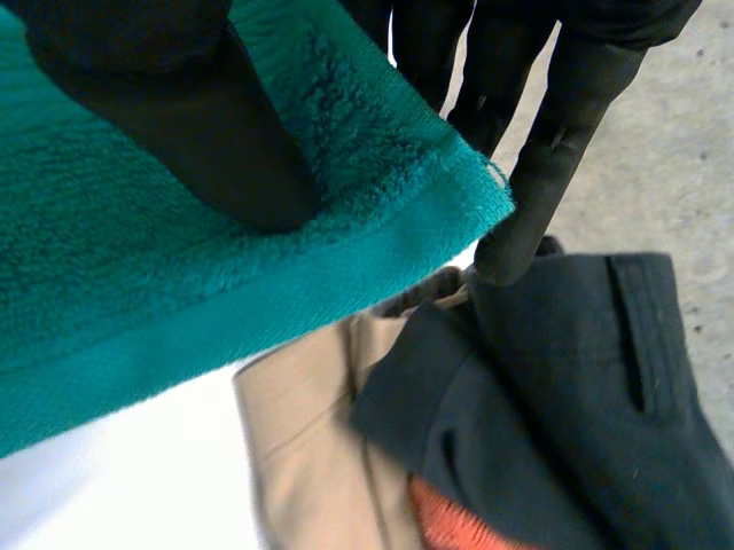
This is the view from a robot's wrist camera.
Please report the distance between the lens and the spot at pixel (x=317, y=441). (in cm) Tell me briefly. The camera is 18.1 cm from the spot at pixel (x=317, y=441).
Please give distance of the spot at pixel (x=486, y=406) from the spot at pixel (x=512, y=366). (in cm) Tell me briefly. It comes to 1.8 cm.
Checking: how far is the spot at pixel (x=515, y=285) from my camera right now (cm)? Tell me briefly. 17.2 cm or so.
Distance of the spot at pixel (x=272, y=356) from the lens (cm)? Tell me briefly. Around 18.5 cm.
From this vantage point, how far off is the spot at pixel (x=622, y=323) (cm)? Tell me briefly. Roughly 15.2 cm from the viewpoint.
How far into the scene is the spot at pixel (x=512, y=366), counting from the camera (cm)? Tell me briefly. Estimated at 17.4 cm.
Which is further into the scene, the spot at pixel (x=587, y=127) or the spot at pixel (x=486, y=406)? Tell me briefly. That would be the spot at pixel (x=486, y=406).
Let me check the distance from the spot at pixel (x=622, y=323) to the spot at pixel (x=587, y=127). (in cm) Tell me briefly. Estimated: 6.8 cm.
